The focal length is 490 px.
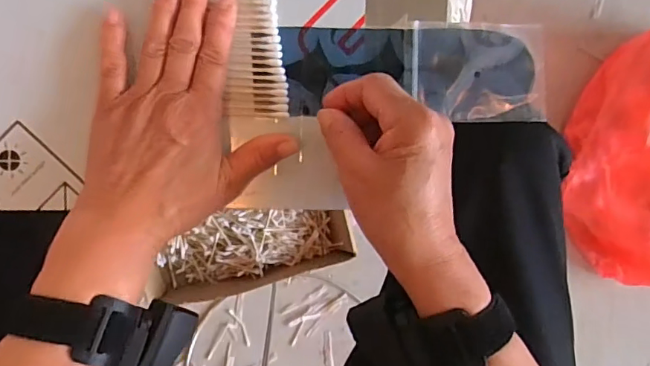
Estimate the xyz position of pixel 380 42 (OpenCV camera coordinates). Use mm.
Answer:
(38, -97, 334)

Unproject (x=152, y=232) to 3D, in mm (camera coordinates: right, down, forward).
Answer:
(-101, 29, 284)

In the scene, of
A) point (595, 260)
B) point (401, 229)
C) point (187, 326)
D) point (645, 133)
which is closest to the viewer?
point (401, 229)

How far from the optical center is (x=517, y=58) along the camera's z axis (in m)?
0.34

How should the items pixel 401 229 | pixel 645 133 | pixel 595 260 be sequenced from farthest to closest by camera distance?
pixel 595 260, pixel 645 133, pixel 401 229

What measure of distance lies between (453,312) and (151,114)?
211 millimetres

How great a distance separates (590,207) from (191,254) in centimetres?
63.5

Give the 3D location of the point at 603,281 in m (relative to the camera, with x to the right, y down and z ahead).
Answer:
(0.478, 0.169, 0.837)

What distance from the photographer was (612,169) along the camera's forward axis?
2.375ft

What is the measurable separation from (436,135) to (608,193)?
0.60 metres

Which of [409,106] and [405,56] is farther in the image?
[405,56]

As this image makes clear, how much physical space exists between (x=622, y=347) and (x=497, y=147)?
28.48 inches

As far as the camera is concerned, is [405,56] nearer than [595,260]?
Yes

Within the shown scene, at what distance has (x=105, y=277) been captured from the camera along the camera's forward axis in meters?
0.27

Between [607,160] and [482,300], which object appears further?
[607,160]

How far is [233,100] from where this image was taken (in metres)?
0.33

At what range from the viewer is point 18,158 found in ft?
1.07

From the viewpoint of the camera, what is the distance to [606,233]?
0.77 meters

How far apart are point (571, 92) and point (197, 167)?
0.69 metres

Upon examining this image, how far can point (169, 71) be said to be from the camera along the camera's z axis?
307mm

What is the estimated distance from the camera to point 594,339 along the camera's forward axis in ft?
2.87

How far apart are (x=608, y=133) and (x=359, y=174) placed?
1.998 ft

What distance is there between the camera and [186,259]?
77.3 cm
